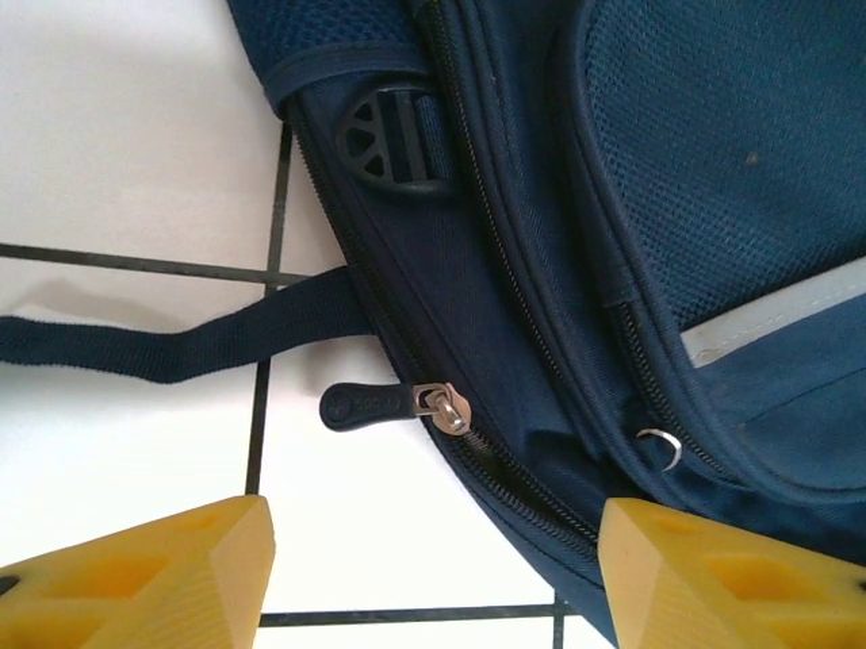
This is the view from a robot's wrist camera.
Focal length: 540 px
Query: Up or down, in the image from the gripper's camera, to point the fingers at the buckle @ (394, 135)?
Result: up
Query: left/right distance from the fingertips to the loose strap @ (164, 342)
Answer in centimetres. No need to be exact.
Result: left by 8 centimeters
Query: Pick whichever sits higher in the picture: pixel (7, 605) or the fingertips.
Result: the fingertips
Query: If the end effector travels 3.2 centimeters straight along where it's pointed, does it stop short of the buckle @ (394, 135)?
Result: yes
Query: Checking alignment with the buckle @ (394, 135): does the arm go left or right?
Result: left
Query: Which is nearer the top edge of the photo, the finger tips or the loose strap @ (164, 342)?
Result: the loose strap @ (164, 342)
